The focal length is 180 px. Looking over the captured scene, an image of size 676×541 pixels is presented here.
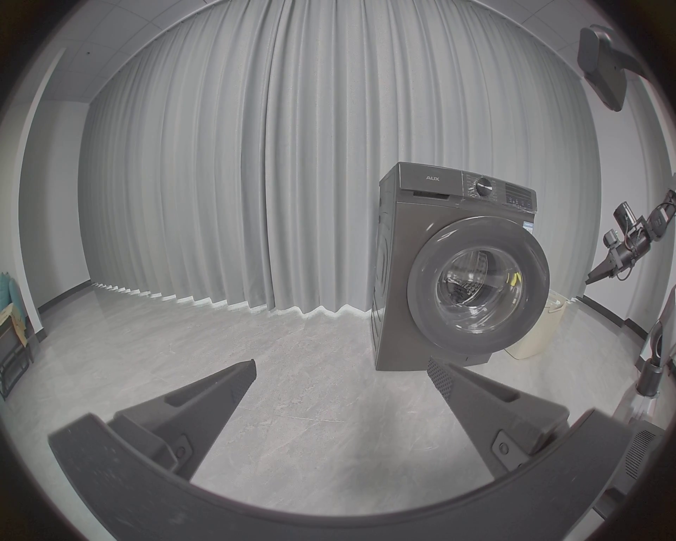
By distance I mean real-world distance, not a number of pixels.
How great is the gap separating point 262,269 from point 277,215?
1.226 feet

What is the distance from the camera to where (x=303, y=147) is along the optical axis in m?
0.906

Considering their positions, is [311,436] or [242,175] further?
[242,175]

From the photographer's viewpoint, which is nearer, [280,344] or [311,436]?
[311,436]

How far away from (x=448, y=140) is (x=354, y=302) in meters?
1.208

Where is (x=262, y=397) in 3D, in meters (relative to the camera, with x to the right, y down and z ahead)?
(-0.302, 0.515, 0.615)

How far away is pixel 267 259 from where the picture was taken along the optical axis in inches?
43.59

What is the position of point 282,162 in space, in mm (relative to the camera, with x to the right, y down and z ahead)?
(-318, -637, 960)

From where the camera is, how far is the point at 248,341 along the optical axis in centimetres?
93.5

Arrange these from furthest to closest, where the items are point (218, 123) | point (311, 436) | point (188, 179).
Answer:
point (188, 179) > point (218, 123) > point (311, 436)

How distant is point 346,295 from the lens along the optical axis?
4.072 ft

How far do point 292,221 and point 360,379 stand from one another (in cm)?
91.6

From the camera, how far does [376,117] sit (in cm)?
83.8

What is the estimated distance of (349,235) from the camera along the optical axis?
1.094 meters

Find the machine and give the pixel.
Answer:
(451,267)

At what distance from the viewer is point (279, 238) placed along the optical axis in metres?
1.095

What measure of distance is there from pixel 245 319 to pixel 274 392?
63.8cm

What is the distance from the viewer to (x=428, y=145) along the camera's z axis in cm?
86.7
